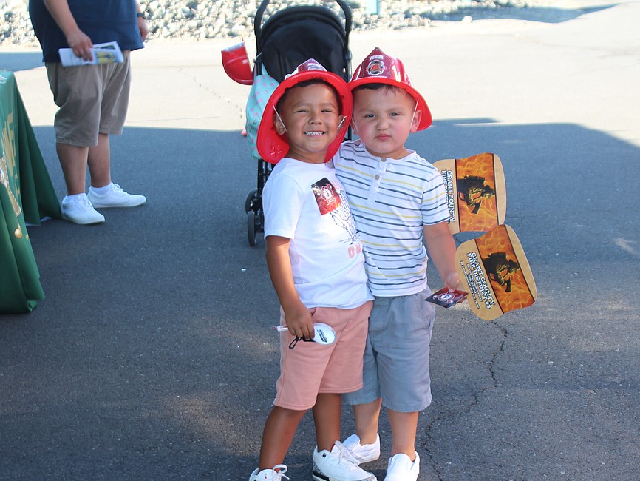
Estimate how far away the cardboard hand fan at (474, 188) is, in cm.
265.8
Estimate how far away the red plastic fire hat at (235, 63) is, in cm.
507.0
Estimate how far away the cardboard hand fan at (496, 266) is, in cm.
253.7
